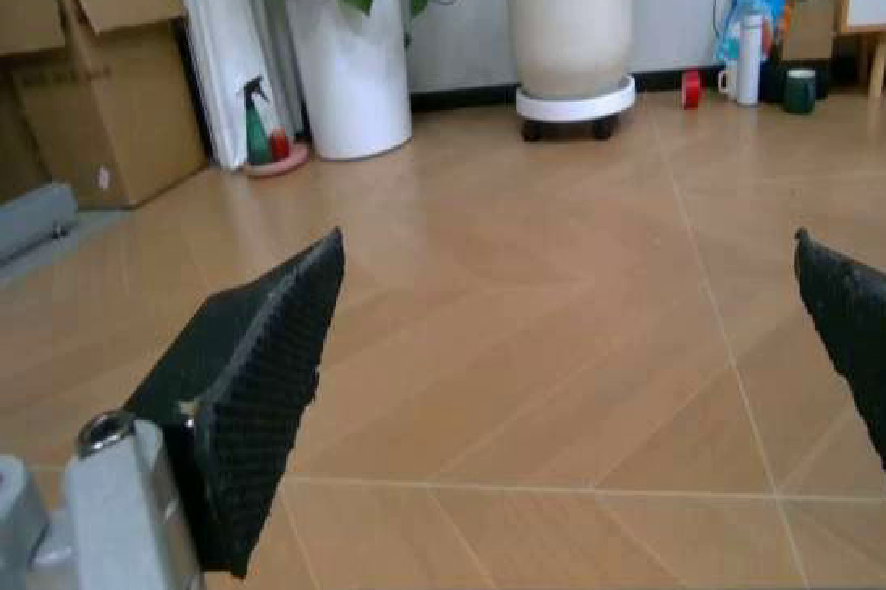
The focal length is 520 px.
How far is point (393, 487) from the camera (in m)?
0.654
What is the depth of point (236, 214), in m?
1.472
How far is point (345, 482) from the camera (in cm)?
66.9
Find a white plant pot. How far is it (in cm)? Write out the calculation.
Pixel: (350, 52)
Endpoints: (300, 78), (405, 65)
Size in pixels = sqrt((405 - 300)**2 + (78 - 65)**2) = 106 px
Real size ~ 34.4 cm
Depth = focal length * real size / size in pixels = 520 * 34.4 / 106 = 168.8 cm
